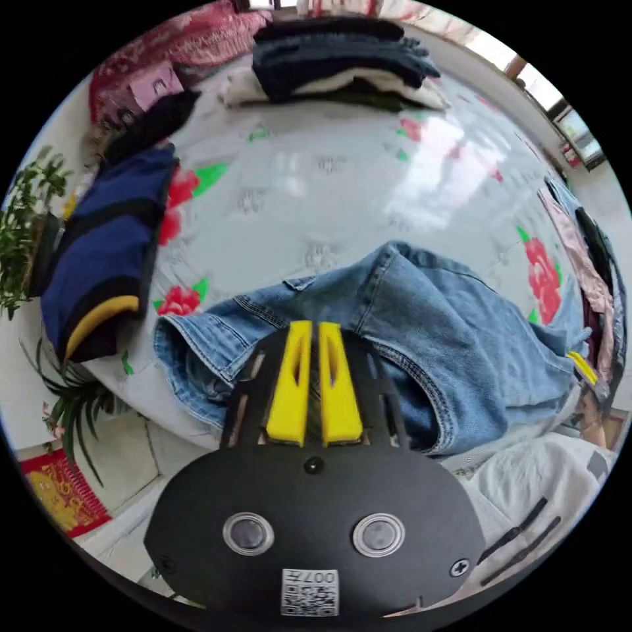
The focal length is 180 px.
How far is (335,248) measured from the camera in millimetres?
227

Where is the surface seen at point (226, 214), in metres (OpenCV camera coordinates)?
(-0.136, -0.154, 0.224)

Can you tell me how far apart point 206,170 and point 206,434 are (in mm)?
434

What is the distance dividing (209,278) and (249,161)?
21.1 centimetres

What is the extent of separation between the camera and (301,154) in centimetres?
23.1

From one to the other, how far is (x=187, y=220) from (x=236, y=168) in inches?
4.68

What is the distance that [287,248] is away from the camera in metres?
0.226

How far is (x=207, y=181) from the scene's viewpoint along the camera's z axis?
0.224 metres

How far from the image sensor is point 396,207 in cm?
23.1

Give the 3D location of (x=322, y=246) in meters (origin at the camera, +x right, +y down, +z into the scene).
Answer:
(0.003, -0.095, 0.227)

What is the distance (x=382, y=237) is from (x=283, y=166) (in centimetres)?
19.4

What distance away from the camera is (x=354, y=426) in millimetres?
62

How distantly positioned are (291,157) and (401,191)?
0.612 feet

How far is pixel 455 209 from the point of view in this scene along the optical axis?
23.3cm

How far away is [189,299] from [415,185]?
1.285 ft

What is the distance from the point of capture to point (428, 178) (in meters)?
0.236

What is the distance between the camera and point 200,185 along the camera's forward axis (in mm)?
224

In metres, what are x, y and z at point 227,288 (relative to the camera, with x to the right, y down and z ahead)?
(-0.121, -0.042, 0.222)
